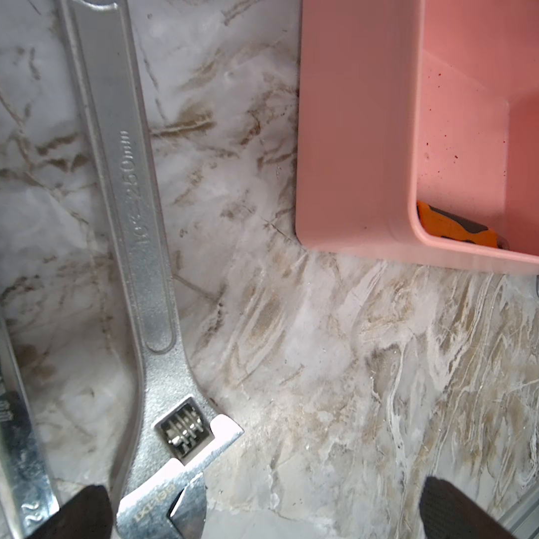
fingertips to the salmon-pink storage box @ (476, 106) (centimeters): right by 16, up by 10, forward by 23
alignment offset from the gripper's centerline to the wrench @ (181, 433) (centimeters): left by 4, down by 3
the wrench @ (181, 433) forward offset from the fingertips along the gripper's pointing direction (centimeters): 5
